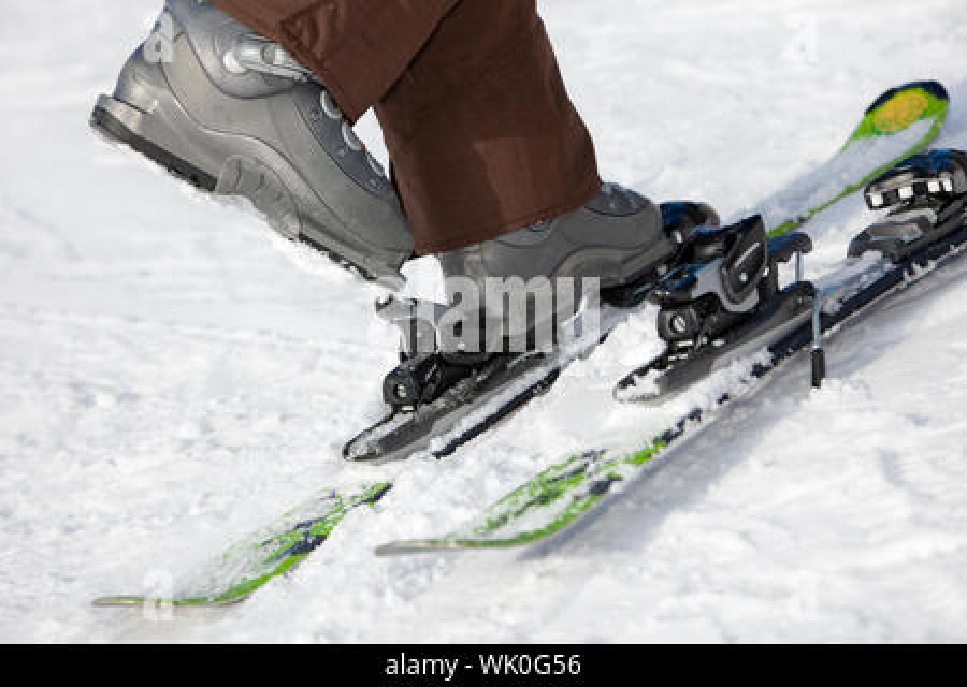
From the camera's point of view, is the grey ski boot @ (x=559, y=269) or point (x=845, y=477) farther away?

The grey ski boot @ (x=559, y=269) is the farther one.

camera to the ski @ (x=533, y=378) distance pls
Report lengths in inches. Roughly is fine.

Approximately 55 inches.

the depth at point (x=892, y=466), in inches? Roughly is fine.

Looks like 44 inches.

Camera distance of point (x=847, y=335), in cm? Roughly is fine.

Point (x=847, y=335) sits about 138 centimeters away.

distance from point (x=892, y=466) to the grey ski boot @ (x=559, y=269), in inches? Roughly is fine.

Straight line: 16 inches.

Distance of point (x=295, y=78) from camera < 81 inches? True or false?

true

